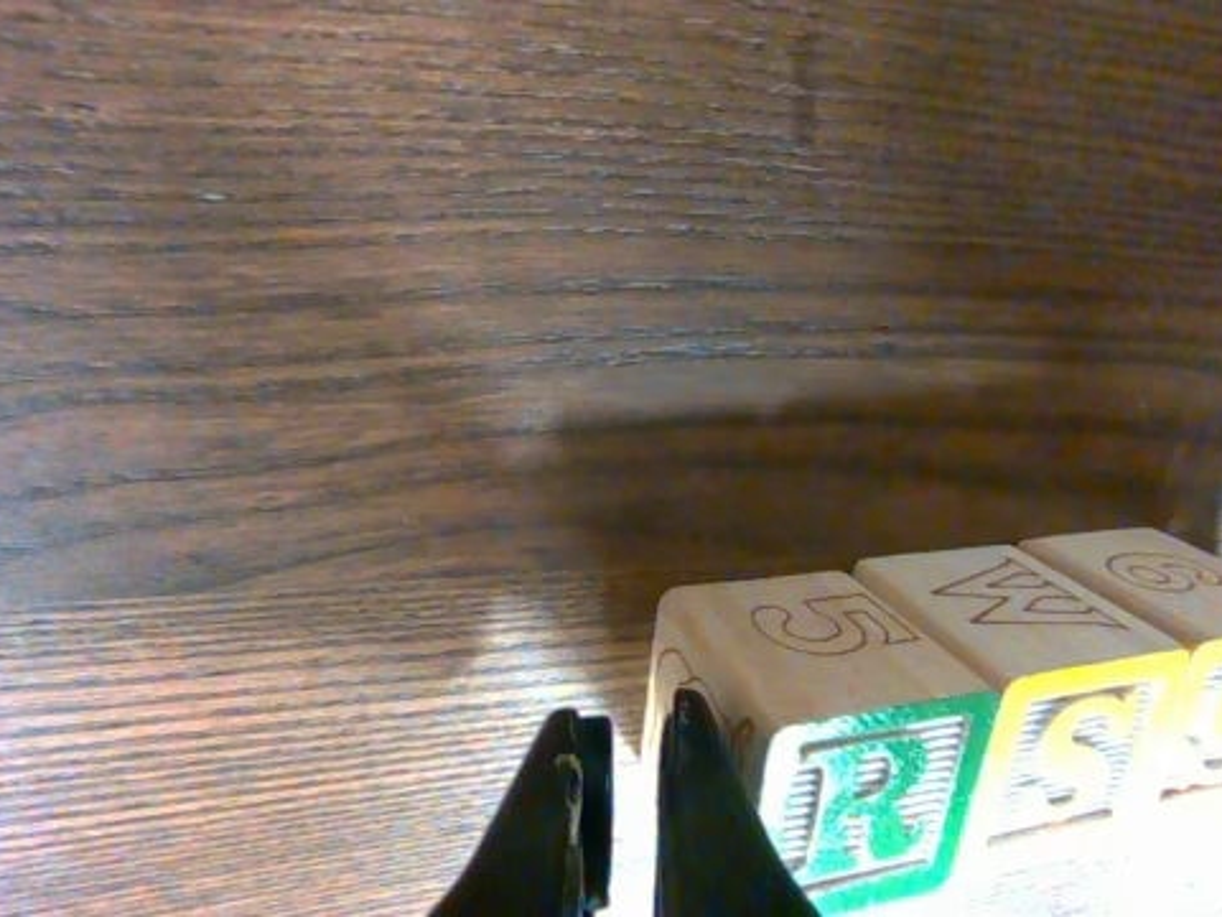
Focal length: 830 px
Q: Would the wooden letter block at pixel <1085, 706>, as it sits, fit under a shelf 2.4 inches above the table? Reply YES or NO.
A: YES.
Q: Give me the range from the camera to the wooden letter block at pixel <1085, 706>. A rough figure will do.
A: Approximately 4 inches.
